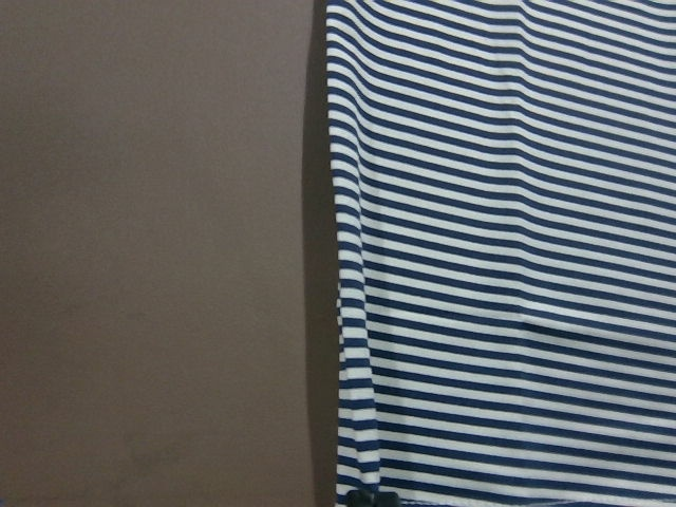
[request] From the camera's point of view, which is nearer: the spot at (228, 68) or the spot at (23, 313)?
[reply] The spot at (23, 313)
[request] Range to the spot at (439, 342)? A rough figure will do.
[reply] Around 19 centimeters
[request] In terms of distance to the camera, which is greater: the spot at (590, 337) or the spot at (219, 388)?
[reply] The spot at (590, 337)
[request] Please give distance of the spot at (219, 388) from the spot at (124, 387). A rough figure will do.
[reply] Around 3 centimeters
[request] please estimate depth for the spot at (512, 477)
A rough figure will do.
[reply] Around 19 centimeters
[request] If you measured straight from the spot at (23, 313) to the spot at (512, 477) with a ruler, what would you get? A rough figure will do.
[reply] Around 19 centimeters
[request] How far away from the viewer does the spot at (124, 387) sit? A rough figure will do.
[reply] Around 17 centimeters
